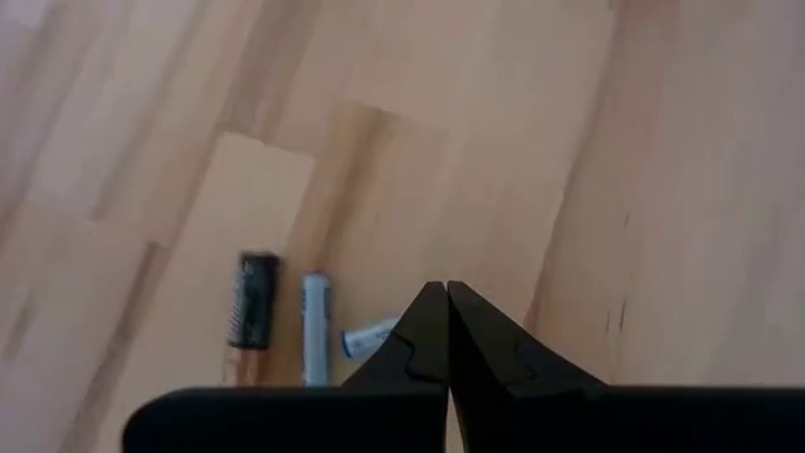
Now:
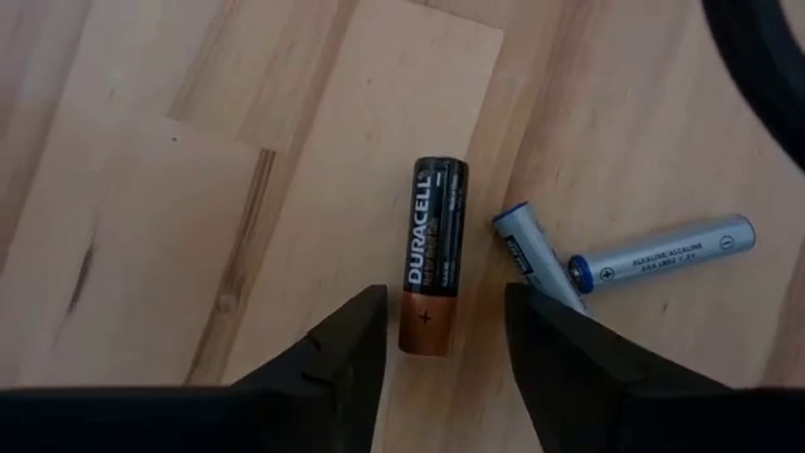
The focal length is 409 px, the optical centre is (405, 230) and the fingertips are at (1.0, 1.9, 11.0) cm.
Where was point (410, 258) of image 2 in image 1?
[231, 323]
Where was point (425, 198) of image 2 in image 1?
[241, 282]
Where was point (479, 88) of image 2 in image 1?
[297, 199]
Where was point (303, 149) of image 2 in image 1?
[177, 242]
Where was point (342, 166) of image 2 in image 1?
[202, 255]
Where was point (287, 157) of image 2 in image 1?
[166, 248]
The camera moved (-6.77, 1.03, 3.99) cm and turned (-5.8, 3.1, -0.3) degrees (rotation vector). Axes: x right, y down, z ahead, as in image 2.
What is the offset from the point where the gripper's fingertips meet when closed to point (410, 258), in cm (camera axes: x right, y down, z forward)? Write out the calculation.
In image 1: (231, 323)
Lens distortion: small
Without the rotation = (231, 323) rotated by (5.8, -3.1, 0.3) degrees = (207, 281)
Shift in x = 207 - 410 = -203 px
Pixels from centre = 207 - 405 = -198 px
Depth = (focal length × move right - pixels from centre × move ahead) / shift = (409 × (-6.77) - (-198) × 3.99) / (-203) = (-2768.93 - (-790.02)) / (-203) = -1978.91 / (-203) = 9.7 cm
Right of the camera = (x - centre x) × depth / focal length = (410 - 405) × 9.7 / 409 = 0.1 cm
Down from the camera = (y - centre y) × depth / focal length = (258 - 230) × 9.7 / 409 = 0.7 cm
From the fingertips = (right, down, depth) - fingertips = (0.1, 0.7, 9.7) - (1.0, 1.9, 11.0) = (-0.9, -1.2, -1.3) cm
Would the fingertips close on that exact spot? maybe
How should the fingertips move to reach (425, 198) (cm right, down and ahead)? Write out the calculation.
In image 1: (241, 282)
Lens distortion: small
Without the rotation = (241, 282) rotated by (5.8, -3.1, 0.3) degrees = (216, 240)
Shift in x = 216 - 425 = -209 px
Pixels from centre = 216 - 405 = -189 px
Depth = (focal length × move right - pixels from centre × move ahead) / shift = (409 × (-6.77) - (-189) × 3.99) / (-209) = (-2768.93 - (-754.11)) / (-209) = -2014.82 / (-209) = 9.6 cm
Right of the camera = (x - centre x) × depth / focal length = (425 - 405) × 9.6 / 409 = 0.5 cm
Down from the camera = (y - centre y) × depth / focal length = (198 - 230) × 9.6 / 409 = -0.8 cm
From the fingertips = (right, down, depth) - fingertips = (0.5, -0.8, 9.6) - (1.0, 1.9, 11.0) = (-0.5, -2.7, -1.4) cm
Would the fingertips close on that exact spot? no
